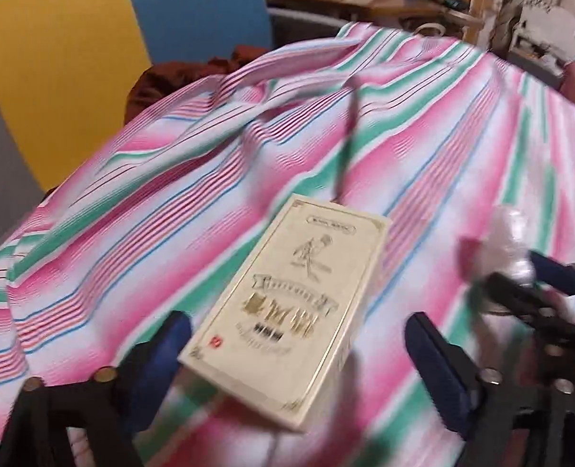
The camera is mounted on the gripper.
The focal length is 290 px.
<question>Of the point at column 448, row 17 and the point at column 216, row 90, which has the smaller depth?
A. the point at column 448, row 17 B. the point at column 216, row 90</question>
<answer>B</answer>
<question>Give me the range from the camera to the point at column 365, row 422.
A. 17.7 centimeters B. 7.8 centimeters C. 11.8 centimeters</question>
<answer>C</answer>
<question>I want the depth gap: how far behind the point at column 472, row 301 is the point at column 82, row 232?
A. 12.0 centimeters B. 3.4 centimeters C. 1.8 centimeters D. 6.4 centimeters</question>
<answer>B</answer>
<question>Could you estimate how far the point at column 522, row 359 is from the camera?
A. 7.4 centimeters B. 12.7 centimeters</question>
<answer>B</answer>
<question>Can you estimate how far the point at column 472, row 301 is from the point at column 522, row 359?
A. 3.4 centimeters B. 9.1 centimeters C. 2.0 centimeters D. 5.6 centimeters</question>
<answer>D</answer>
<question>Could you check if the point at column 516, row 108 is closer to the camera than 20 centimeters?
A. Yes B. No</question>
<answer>B</answer>
